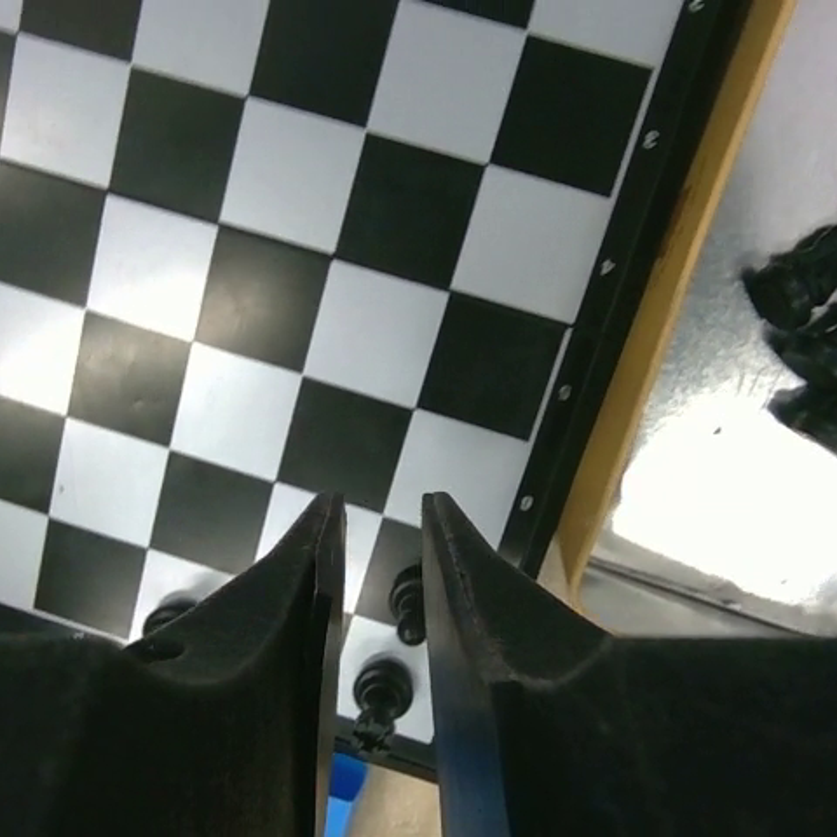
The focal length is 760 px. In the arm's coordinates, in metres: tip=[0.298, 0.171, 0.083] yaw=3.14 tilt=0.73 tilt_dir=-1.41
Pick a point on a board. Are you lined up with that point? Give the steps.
Board: pixel (122, 271)
Going straight down, the gripper lands at: (416, 450)
Gap right in the picture ≈ -0.079 m
Gap up in the picture ≈ 0.049 m
Picture right, in the arm's axes = (cos(yaw), sin(yaw)) = (cos(3.14), sin(3.14)) = (-1.000, 0.002)
Picture up, in the arm's axes = (-sin(yaw), cos(yaw)) = (-0.002, -1.000)
Move = gap right × picture right + gap up × picture up = -0.079 × (-1.000, 0.002) + 0.049 × (-0.002, -1.000) = (0.079, -0.049) m
New position = tip + move = (0.298, 0.171) + (0.079, -0.049) = (0.377, 0.122) m
Length of the move = √(0.079² + (-0.049)²) = 0.093 m
Lined up (within 0.02 m)? 0.093 ≥ 0.02, so no
